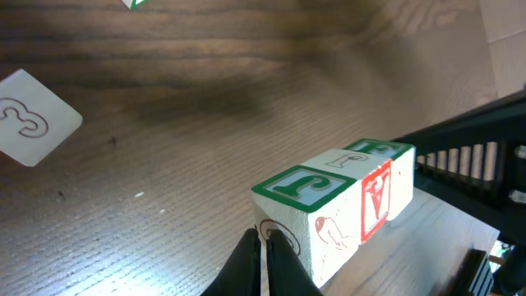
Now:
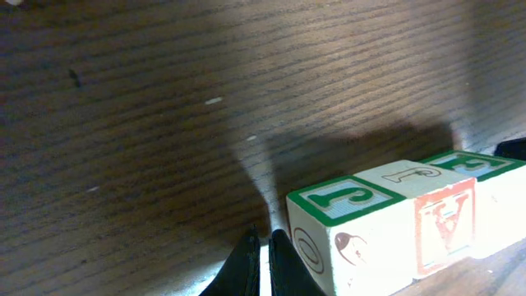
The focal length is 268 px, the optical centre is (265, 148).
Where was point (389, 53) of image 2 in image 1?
[235, 154]
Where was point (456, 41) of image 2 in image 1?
[272, 142]
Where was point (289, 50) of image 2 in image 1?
[179, 162]
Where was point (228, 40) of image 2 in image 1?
[145, 163]
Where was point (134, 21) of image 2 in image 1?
[94, 162]
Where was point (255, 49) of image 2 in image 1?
[160, 165]
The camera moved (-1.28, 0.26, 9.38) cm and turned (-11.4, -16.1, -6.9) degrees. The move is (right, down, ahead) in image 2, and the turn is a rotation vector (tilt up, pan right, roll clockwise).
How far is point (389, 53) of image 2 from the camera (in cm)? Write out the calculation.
In image 1: (235, 154)
Lens distortion: small
Corrected for the turn = (235, 154) rotated by (11.4, 16.1, 6.9) degrees = (314, 101)
Shift in x = 314 - 389 = -75 px
Pixels from centre = 314 - 265 = 49 px
Depth = (focal length × move right - pixels from centre × move ahead) / shift = (268 × (-1.28) - 49 × 9.38) / (-75) = (-343.04 - 459.62) / (-75) = -802.66 / (-75) = 10.7 cm
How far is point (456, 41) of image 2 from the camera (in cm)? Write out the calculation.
In image 1: (272, 142)
Lens distortion: small
Corrected for the turn = (272, 142) rotated by (11.4, 16.1, 6.9) degrees = (355, 92)
Shift in x = 355 - 456 = -101 px
Pixels from centre = 355 - 265 = 90 px
Depth = (focal length × move right - pixels from centre × move ahead) / shift = (268 × (-1.28) - 90 × 9.38) / (-101) = (-343.04 - 844.2) / (-101) = -1187.24 / (-101) = 11.8 cm
